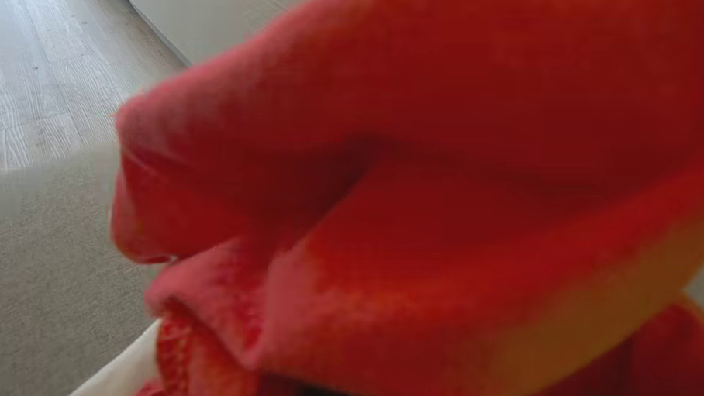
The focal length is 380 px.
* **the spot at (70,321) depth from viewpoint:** 0.16 m
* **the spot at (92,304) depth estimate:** 0.16 m
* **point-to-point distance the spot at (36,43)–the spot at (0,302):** 1.28 m
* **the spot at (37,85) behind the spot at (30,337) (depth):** 0.79 m
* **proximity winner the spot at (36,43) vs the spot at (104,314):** The spot at (104,314)
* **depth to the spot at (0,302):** 0.16 m
